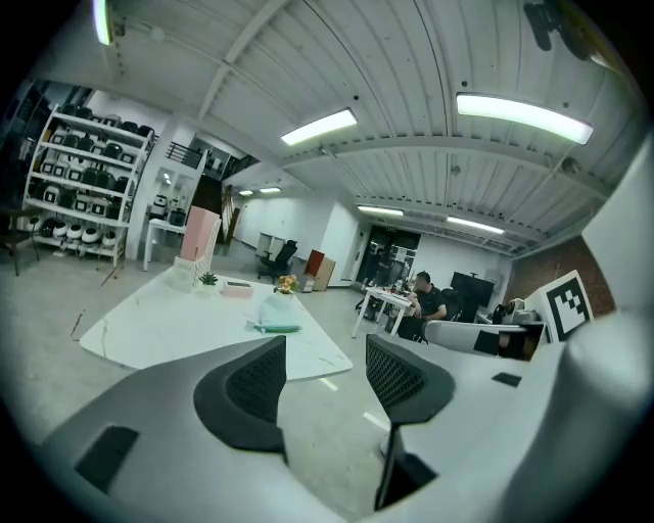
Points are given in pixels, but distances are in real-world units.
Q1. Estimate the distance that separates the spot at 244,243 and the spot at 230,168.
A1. 104.0 inches

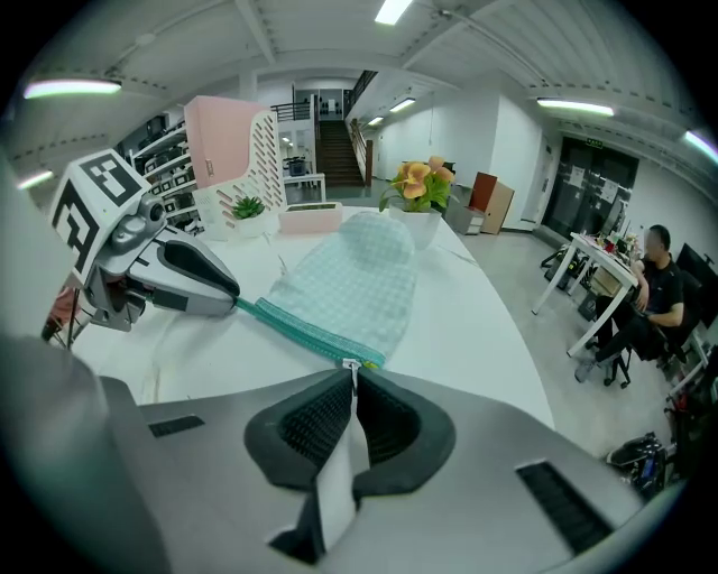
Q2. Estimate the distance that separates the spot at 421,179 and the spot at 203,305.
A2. 11.7 inches

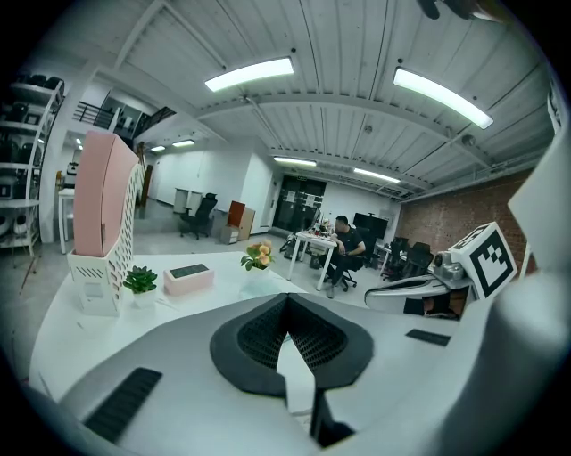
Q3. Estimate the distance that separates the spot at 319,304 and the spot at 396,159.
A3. 148.7 inches

